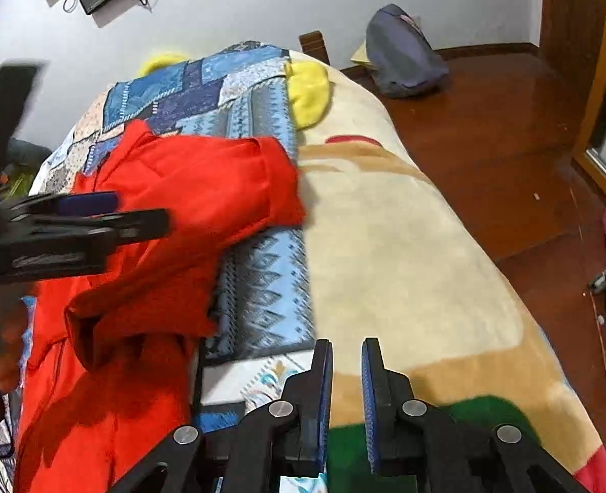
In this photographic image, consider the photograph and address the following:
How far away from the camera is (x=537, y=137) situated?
0.923 meters

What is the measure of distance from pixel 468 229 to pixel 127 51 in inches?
65.80

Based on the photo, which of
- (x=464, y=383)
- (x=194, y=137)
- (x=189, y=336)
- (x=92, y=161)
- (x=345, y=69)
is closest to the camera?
(x=464, y=383)

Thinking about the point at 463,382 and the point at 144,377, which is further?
the point at 144,377

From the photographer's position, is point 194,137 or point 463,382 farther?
point 194,137

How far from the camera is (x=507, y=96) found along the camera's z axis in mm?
1106

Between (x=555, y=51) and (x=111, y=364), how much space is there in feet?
7.204

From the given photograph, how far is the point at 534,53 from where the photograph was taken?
129.1 cm

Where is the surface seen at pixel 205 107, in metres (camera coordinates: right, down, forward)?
(-0.175, -0.239, 0.485)

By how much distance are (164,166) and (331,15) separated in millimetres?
1353

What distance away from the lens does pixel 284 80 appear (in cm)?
42.9

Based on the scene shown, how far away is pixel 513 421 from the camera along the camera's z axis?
128 mm

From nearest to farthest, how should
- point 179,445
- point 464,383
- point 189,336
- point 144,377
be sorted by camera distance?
point 179,445 → point 464,383 → point 144,377 → point 189,336

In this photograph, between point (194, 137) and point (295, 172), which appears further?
point (194, 137)

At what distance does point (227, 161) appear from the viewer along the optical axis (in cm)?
23.6

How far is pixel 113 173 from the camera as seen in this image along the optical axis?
386 mm

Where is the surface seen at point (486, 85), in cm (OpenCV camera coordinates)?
(86.1, -81.7, 119.2)

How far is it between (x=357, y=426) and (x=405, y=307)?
0.082 m

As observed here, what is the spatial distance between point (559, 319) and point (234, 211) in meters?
0.800

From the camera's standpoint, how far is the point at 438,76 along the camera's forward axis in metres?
1.162

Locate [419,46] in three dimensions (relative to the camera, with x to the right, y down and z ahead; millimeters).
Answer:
(489, -922, 1136)

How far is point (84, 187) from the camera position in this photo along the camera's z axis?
1.374 feet

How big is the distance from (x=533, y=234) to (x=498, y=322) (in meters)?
0.759
